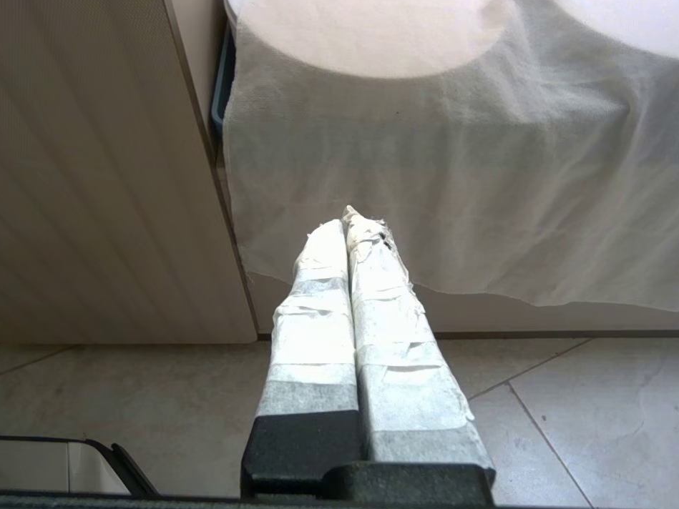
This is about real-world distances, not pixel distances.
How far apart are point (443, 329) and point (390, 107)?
1.403 ft

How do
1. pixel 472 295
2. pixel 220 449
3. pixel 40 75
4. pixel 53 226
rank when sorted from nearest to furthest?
pixel 40 75
pixel 53 226
pixel 472 295
pixel 220 449

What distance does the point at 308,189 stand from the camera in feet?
1.30

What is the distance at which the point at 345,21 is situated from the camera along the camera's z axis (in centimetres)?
35.7

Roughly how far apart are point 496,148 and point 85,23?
0.972 feet

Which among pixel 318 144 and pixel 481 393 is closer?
pixel 318 144

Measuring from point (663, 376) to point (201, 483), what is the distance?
0.69 metres

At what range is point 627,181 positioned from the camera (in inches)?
15.91

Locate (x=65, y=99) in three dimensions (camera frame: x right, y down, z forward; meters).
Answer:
(-0.184, -0.105, 0.294)

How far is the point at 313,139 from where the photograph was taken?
0.36 meters

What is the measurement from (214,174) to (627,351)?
2.260 feet

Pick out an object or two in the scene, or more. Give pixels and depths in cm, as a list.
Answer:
- cloth (492, 176): 39.2 cm

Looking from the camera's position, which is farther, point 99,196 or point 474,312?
point 474,312

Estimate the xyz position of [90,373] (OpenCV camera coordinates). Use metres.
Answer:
(-0.389, 0.186, 0.683)

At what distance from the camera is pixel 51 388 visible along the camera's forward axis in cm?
66.8

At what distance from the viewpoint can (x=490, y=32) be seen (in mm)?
369

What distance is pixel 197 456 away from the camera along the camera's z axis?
62.7cm

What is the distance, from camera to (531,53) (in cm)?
37.7
